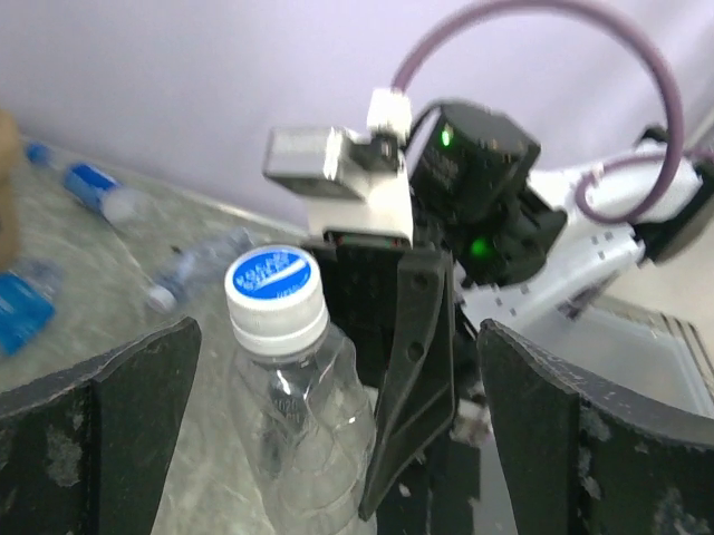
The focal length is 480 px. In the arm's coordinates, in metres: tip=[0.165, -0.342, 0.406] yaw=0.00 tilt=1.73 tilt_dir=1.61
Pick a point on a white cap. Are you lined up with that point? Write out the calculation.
White cap: pixel (277, 309)
Going straight down, the gripper lands at: (316, 384)
Offset right in the image ≈ -0.019 m
Offset up in the image ≈ 0.001 m
Image right, in the arm's axes = (cos(yaw), sin(yaw)) = (cos(0.00), sin(0.00)) = (1.000, 0.000)
Image up, in the arm's axes = (-sin(yaw), cos(yaw)) = (0.000, 1.000)
Move = offset right × image right + offset up × image up = -0.019 × (1.000, 0.000) + 0.001 × (0.000, 1.000) = (-0.019, 0.001) m
Goal = tip + move = (0.165, -0.342) + (-0.019, 0.001) = (0.146, -0.341) m
Length of the move = √((-0.019)² + 0.001²) = 0.019 m
Lined up (within 0.02 m)? 0.019 < 0.02, so yes
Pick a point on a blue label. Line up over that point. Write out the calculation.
Blue label: pixel (273, 273)
Going straight down, the gripper lands at: (316, 384)
Offset right in the image ≈ -0.022 m
Offset up in the image ≈ 0.014 m
Image right, in the arm's axes = (cos(yaw), sin(yaw)) = (cos(0.00), sin(0.00)) = (1.000, 0.000)
Image up, in the arm's axes = (-sin(yaw), cos(yaw)) = (0.000, 1.000)
Move = offset right × image right + offset up × image up = -0.022 × (1.000, 0.000) + 0.014 × (0.000, 1.000) = (-0.022, 0.014) m
Goal = tip + move = (0.165, -0.342) + (-0.022, 0.014) = (0.143, -0.328) m
Length of the move = √((-0.022)² + 0.014²) = 0.026 m
Already lined up (within 0.02 m)? 0.026 ≥ 0.02, so no
